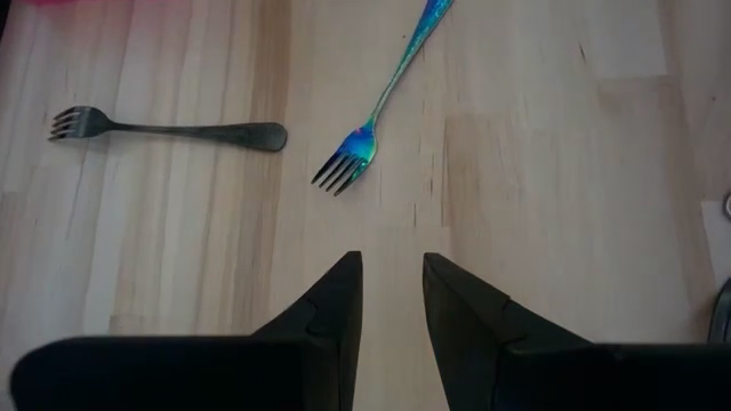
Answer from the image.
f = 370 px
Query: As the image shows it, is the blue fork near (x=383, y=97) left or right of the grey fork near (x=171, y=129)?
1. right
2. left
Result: 1. right
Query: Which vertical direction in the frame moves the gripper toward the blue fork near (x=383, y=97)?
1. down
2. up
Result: 2. up
